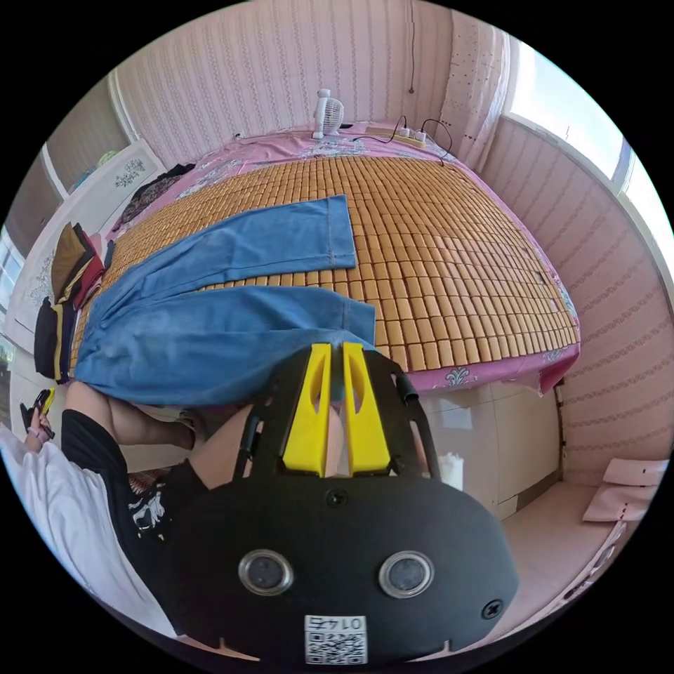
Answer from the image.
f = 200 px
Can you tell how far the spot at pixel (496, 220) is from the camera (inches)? 15.6 in
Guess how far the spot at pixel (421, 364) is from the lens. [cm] 26.3 cm
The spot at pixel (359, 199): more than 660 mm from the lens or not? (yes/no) no
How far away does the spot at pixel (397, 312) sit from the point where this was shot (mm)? 295 mm
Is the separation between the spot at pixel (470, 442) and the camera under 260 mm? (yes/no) no
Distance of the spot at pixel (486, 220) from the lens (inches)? 15.5 in
